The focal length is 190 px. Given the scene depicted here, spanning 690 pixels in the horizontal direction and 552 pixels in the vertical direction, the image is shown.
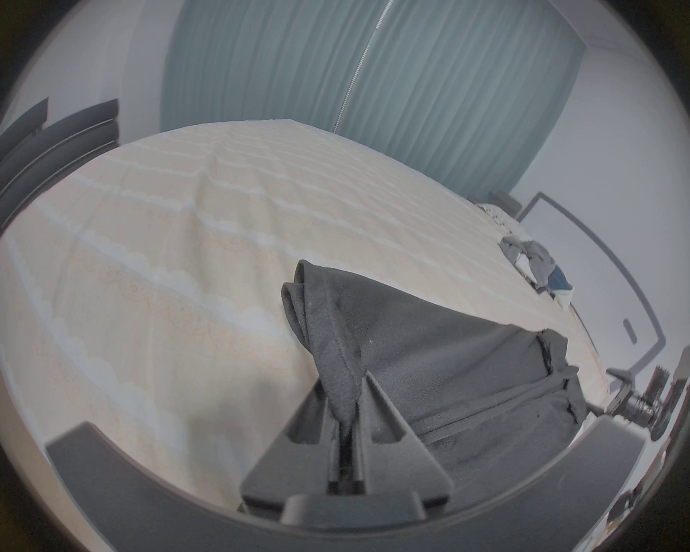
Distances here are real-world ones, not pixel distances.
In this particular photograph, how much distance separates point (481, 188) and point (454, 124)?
25.78 inches

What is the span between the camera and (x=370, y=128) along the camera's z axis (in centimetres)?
115.0

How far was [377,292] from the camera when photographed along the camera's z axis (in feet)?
0.466

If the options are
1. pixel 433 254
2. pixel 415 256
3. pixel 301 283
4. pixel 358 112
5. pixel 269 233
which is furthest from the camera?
pixel 358 112

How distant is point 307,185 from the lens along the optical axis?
26.8 centimetres

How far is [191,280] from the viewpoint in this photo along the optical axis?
0.106 metres

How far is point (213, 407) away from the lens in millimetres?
68

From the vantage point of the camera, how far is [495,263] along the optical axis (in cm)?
39.8

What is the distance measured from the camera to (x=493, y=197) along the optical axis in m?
1.430

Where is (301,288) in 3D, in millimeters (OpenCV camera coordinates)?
(-27, 7, 115)

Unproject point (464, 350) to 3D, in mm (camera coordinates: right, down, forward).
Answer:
(109, 67, 144)

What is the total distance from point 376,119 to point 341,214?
1.379m

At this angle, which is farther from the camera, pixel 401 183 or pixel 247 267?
pixel 401 183

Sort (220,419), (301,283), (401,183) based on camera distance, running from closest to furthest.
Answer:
1. (220,419)
2. (301,283)
3. (401,183)

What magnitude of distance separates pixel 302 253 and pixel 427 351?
134 mm

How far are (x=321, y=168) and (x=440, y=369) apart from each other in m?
0.392

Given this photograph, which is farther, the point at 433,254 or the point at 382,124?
the point at 382,124

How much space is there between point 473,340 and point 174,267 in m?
0.263

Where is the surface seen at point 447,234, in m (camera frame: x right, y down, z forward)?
(0.225, -0.091, 0.369)

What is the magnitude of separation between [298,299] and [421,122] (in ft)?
5.319

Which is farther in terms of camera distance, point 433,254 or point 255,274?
point 433,254

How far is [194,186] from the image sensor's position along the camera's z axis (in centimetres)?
16.9

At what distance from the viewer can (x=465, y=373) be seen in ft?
0.429
